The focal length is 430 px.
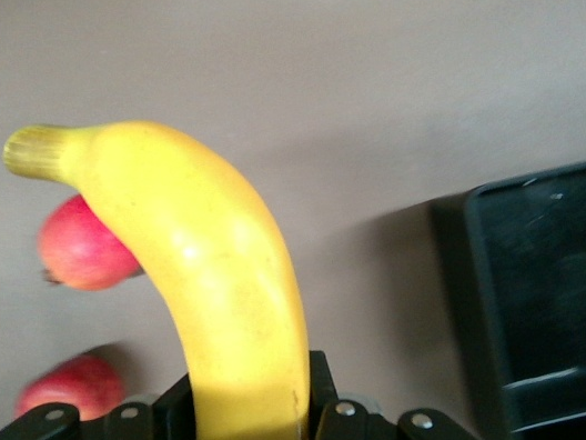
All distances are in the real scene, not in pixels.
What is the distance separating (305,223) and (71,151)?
260mm

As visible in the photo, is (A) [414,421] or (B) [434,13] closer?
(A) [414,421]

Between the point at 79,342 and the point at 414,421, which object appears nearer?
the point at 414,421

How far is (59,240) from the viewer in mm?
298

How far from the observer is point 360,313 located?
379 millimetres

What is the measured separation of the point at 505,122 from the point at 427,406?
260 millimetres

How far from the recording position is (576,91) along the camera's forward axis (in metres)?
0.375

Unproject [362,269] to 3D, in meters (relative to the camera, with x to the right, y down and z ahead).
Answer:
(0.060, 0.043, 0.376)

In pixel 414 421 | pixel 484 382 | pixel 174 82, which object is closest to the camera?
pixel 414 421

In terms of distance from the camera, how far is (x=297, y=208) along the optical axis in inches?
14.66

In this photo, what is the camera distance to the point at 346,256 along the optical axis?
0.376 meters

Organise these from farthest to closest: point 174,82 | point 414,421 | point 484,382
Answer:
point 174,82 → point 484,382 → point 414,421

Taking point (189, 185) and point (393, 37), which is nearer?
point (189, 185)

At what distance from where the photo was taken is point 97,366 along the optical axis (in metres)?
0.345

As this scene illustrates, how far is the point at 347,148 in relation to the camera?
0.371 meters

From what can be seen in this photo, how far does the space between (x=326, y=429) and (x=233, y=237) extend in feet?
0.172

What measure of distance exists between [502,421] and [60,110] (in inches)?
16.86

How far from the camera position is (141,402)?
0.117 m

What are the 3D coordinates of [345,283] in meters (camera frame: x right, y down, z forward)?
(0.046, 0.056, 0.377)

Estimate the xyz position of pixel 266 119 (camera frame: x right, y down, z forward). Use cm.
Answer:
(-2.2, -8.6, 36.8)

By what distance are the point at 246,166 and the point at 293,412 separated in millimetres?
278

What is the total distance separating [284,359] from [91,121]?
32.8cm

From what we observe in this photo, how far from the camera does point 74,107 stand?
364mm
